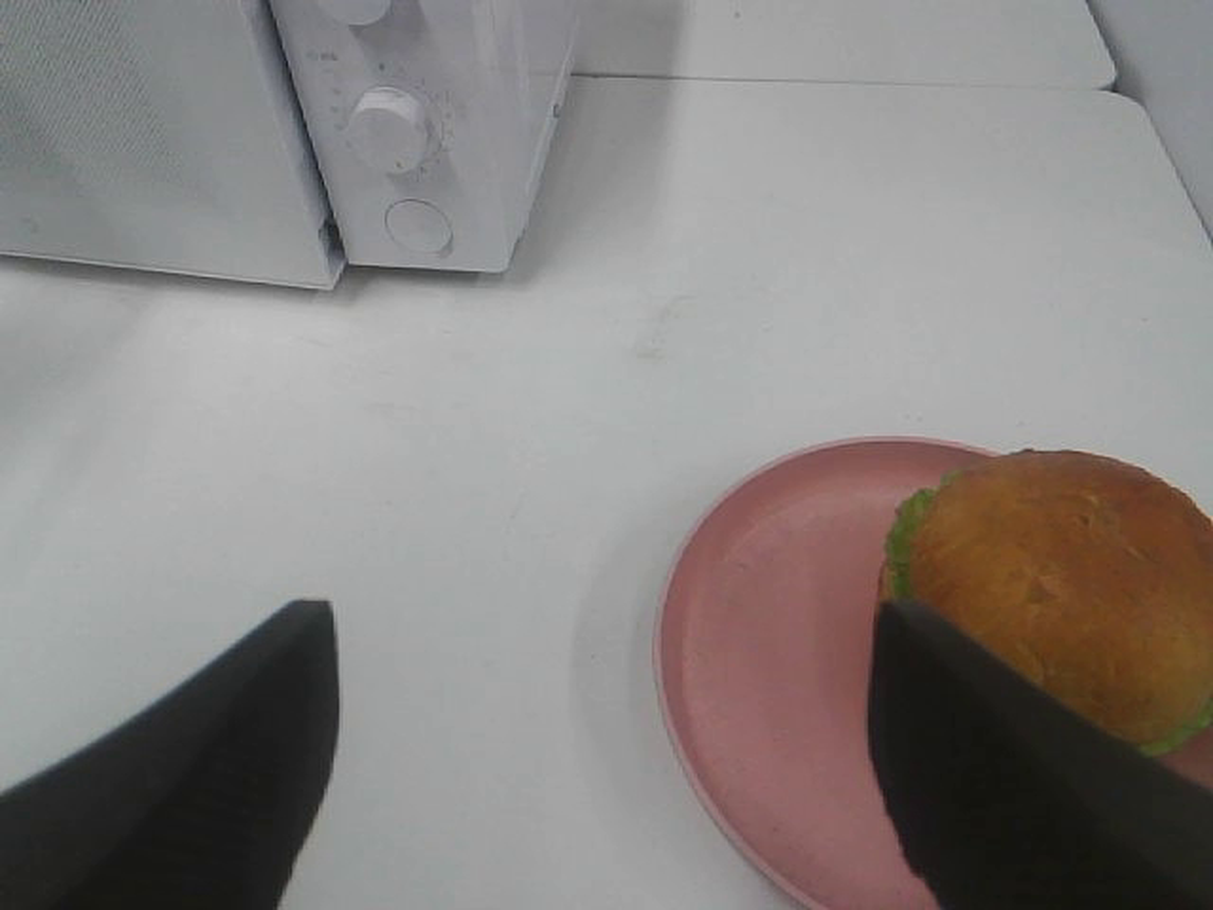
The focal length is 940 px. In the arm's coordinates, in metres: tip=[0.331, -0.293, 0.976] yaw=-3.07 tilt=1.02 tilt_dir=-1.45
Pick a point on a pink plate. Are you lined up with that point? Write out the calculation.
Pink plate: at (778, 626)
Spot straight below the gripper: below the image
Gap right in the image ≈ 0.054 m
Gap up in the image ≈ 0.115 m
Image right, in the arm's axes = (cos(yaw), sin(yaw)) = (cos(-3.07), sin(-3.07)) = (-0.997, -0.072)
Image up, in the arm's axes = (-sin(yaw), cos(yaw)) = (0.072, -0.997)
Move = gap right * image right + gap up * image up = 0.054 * (-0.997, -0.072) + 0.115 * (0.072, -0.997) = (-0.046, -0.119) m
Target = tip + move = (0.331, -0.293) + (-0.046, -0.119) = (0.285, -0.412) m
Distance to move = sqrt((-0.046)^2 + (-0.119)^2) = 0.128 m
Lined up (within 0.02 m)? 0.128 >= 0.02, so no
